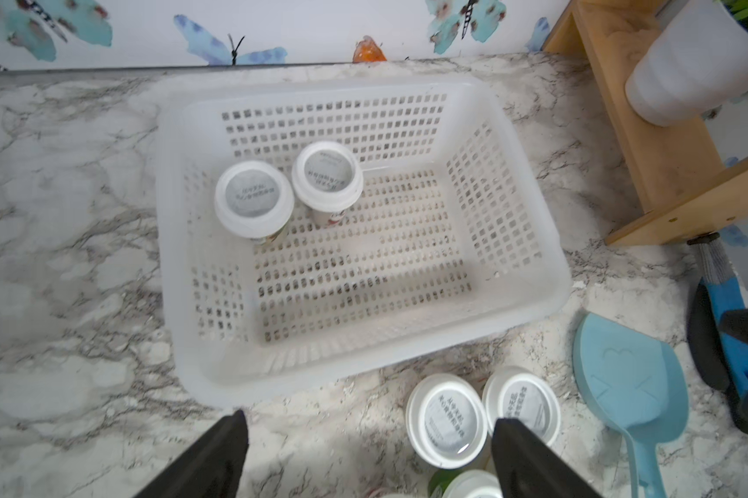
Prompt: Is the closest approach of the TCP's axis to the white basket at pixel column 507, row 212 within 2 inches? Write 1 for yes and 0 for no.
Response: 0

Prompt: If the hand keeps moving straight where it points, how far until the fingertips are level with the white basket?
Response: I'd say 9.3 inches.

